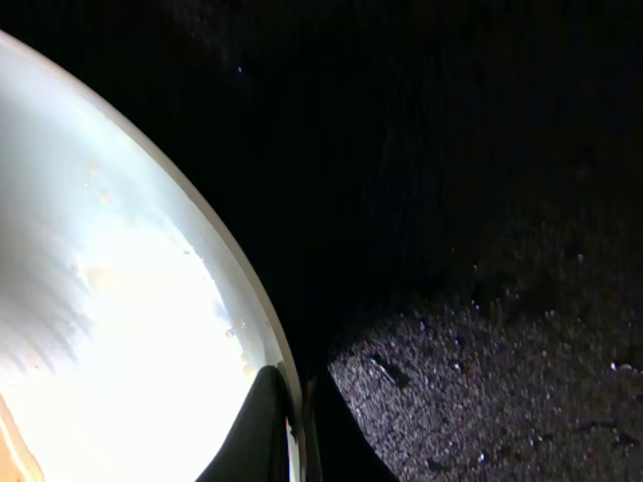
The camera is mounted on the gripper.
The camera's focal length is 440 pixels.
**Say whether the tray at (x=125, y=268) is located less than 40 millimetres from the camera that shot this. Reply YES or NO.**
NO

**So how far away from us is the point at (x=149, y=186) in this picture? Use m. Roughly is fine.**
0.09 metres

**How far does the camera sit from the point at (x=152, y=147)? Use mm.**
87 millimetres

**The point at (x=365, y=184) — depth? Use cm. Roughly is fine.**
9 centimetres

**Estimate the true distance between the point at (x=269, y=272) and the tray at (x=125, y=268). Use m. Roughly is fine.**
0.03 metres

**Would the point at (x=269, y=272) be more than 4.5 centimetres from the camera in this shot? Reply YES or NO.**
YES

